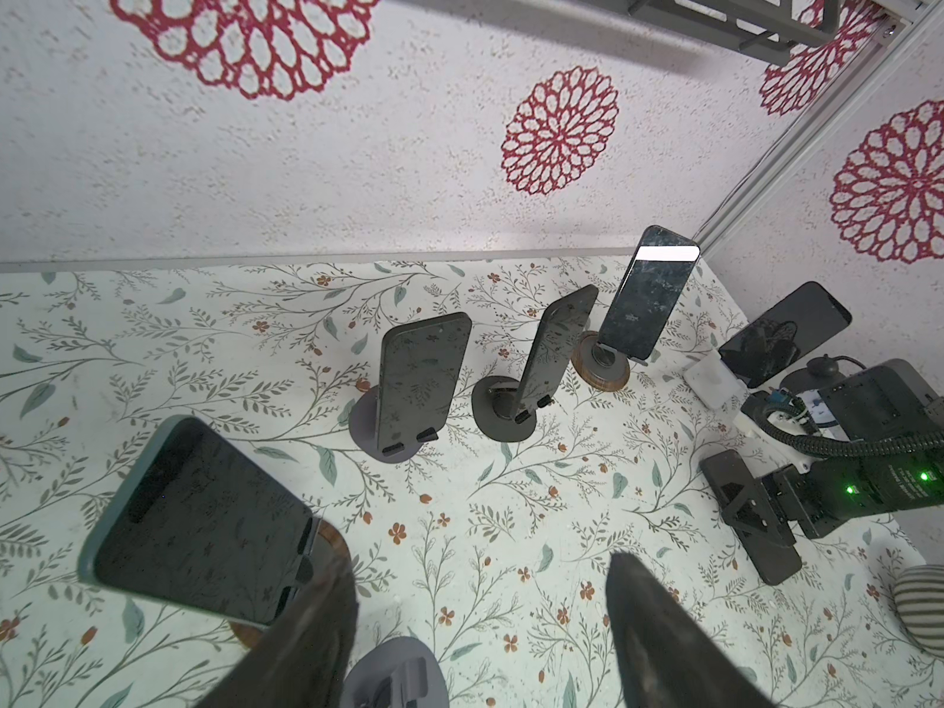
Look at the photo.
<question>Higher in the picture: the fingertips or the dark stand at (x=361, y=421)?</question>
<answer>In the picture, the dark stand at (x=361, y=421) appears higher than the fingertips.</answer>
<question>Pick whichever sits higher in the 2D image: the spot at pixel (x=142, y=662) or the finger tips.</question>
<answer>The finger tips are higher in the 2D image.</answer>
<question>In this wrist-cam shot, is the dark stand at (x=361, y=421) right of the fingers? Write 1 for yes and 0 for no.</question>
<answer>0</answer>
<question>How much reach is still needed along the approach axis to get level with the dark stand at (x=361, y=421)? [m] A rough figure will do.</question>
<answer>Close to 0.28 meters.</answer>
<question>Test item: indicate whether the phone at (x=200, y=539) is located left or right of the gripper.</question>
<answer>Pretty sure it's left.</answer>
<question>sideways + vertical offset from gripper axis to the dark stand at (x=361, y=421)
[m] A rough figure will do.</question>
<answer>It's 0.13 meters to the left and 0.16 meters down in the gripper's frame.</answer>
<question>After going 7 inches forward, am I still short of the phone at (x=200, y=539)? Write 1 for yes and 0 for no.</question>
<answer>0</answer>
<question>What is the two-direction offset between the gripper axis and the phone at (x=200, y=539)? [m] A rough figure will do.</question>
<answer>To line the gripper up with the phone at (x=200, y=539) in its own frame, it should move 0.14 meters to the left and 0.08 meters down.</answer>
